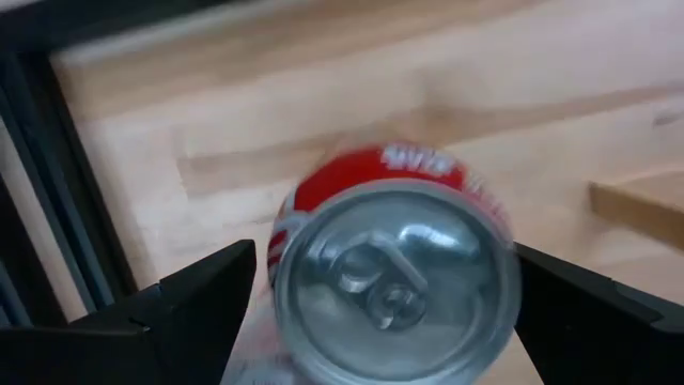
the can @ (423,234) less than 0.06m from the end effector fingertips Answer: yes
